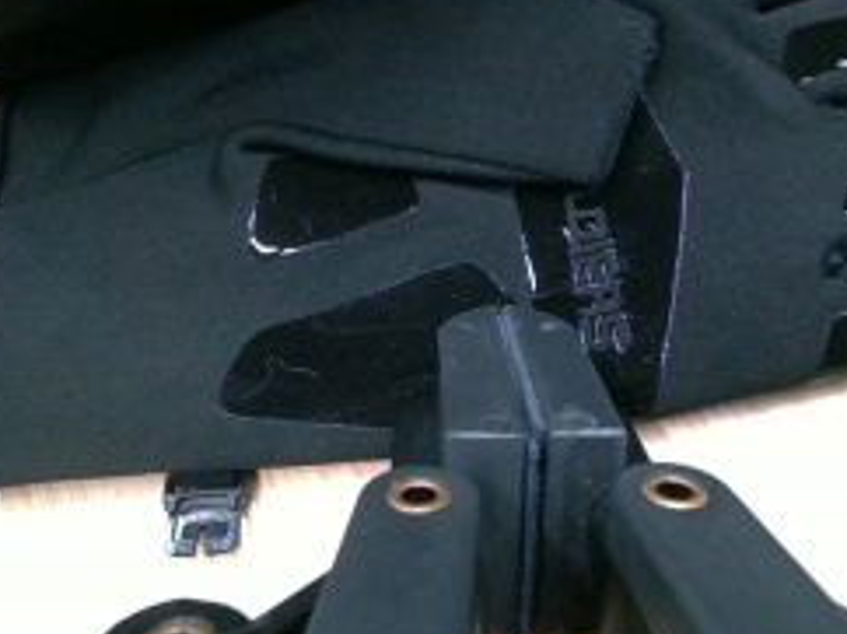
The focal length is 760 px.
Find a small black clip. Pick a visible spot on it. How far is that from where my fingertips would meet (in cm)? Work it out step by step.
Where the fingertips would meet: pixel (495, 373), depth: about 11.2 cm
Small black clip: pixel (208, 513), depth: about 11.3 cm
Forward = object depth - fingertip depth = 11.3 - 11.2 = 0.1 cm
Right of the fingertips: about -4.3 cm
Down from the fingertips: about 2.1 cm
Total distance = sqrt(forward^2 + right^2 + down^2) = sqrt(0.1^2 + (-4.3)^2 + 2.1^2) = 4.8 cm
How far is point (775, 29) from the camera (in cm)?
13.5
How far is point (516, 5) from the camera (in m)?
0.146
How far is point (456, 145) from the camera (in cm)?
12.9
